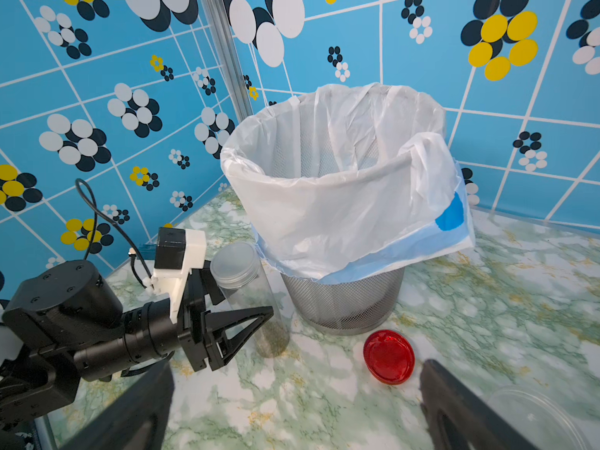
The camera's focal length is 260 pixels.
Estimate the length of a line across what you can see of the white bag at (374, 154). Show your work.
Actual size ≈ 20.5 cm
Edge pixels: (248, 215), (445, 120)
Size in the image = √((445 − 248)² + (215 − 120)²) = 219 px
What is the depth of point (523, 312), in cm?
37.3
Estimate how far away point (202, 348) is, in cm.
27.5
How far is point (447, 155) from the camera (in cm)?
21.7
